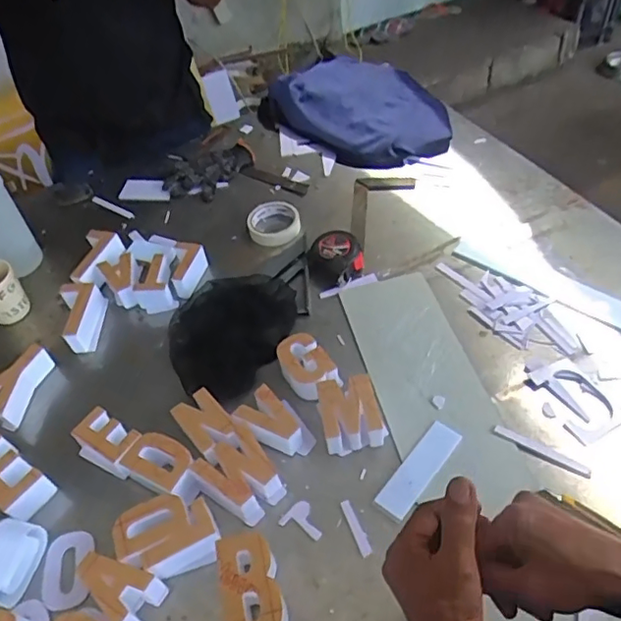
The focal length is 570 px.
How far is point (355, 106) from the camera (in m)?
1.168
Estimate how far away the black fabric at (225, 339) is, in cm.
85.4
